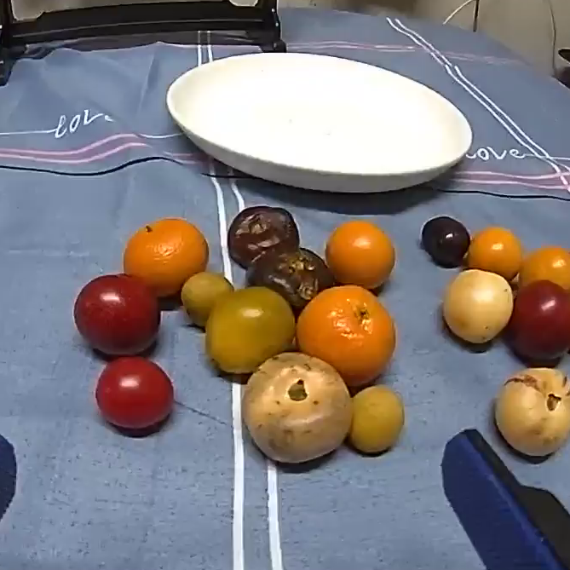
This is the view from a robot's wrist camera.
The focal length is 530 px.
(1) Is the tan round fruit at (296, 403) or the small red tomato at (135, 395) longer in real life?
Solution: tan round fruit
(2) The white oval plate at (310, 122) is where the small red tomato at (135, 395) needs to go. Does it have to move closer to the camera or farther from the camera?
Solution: farther
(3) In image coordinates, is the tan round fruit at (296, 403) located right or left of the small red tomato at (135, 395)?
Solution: right
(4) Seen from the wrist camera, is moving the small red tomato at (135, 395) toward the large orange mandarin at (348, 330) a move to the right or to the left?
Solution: right
